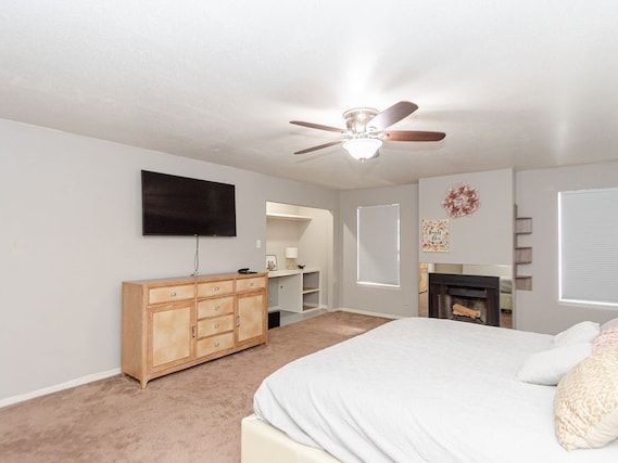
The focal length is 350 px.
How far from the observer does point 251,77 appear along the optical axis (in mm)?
2150

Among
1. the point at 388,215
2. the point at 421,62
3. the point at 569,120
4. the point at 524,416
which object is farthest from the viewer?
the point at 388,215

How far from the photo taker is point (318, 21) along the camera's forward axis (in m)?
1.58

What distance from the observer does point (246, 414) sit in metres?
2.74

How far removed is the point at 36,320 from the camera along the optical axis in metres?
3.14

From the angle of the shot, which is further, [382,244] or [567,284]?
[382,244]

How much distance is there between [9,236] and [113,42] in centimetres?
219

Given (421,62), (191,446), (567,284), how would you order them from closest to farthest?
(421,62) → (191,446) → (567,284)

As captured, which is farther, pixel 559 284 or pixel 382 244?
pixel 382 244

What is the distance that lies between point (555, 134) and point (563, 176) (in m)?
1.69

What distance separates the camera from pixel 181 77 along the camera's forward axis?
2.17 metres

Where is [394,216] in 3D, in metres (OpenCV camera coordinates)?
(1.52, -0.27, 6.12)

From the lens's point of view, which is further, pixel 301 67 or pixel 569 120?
pixel 569 120

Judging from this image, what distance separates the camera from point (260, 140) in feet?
11.4

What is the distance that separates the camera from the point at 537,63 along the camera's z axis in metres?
1.91

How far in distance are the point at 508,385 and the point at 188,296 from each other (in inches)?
116

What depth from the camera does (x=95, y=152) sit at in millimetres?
3506

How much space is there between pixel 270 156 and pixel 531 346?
313cm

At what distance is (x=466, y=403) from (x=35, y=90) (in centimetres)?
316

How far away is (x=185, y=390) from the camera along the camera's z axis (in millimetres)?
3177

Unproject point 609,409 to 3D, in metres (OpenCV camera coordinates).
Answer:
(1.03, 0.61, 1.15)

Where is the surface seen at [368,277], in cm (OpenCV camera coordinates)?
(111, 85, 644)

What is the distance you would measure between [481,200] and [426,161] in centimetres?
121
